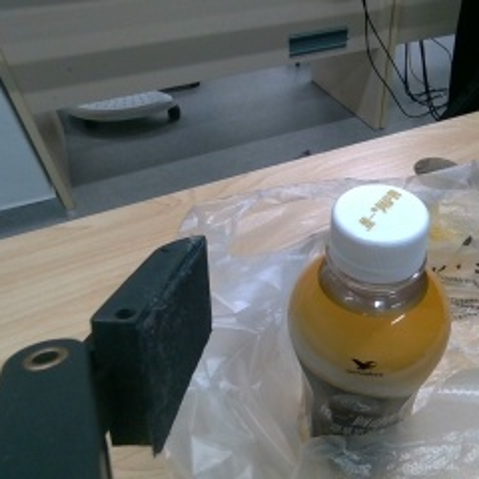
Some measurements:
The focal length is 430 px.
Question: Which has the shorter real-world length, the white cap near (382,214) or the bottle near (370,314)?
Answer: white cap

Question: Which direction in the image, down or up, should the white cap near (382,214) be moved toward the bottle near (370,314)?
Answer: down

